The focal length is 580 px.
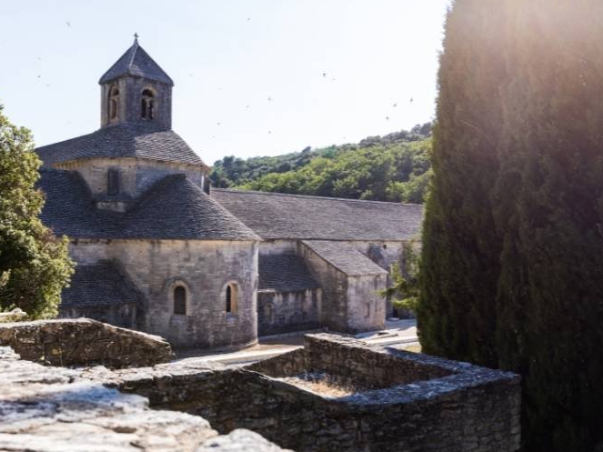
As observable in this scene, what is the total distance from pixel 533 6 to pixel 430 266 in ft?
15.9

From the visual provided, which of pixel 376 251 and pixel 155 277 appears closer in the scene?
pixel 155 277

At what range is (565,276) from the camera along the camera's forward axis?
837 cm

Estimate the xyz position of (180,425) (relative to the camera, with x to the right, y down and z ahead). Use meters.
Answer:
(-0.64, 1.06, 3.05)

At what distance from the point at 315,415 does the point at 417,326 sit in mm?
6755

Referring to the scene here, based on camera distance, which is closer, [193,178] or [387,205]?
[193,178]

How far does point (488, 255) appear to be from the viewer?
10164 millimetres

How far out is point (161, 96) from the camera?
28.7 m

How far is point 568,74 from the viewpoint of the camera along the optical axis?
8764mm

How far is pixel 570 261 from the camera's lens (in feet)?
27.3

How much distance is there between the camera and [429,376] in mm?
7877

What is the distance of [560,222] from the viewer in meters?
8.39

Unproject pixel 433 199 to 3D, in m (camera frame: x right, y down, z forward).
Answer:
(2.55, -0.51, 11.30)

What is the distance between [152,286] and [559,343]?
17.1 m

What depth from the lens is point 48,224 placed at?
72.1 feet

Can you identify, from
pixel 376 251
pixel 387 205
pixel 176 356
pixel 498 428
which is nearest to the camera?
pixel 498 428

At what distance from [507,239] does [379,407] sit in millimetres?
4812

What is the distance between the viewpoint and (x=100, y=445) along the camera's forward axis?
261 cm

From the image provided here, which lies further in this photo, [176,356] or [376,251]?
[376,251]

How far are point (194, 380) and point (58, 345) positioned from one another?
3230mm

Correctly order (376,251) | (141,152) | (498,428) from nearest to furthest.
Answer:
(498,428) < (141,152) < (376,251)

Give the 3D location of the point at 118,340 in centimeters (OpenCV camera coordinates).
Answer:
(-272, 170, 852)

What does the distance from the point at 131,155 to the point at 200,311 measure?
25.0 ft
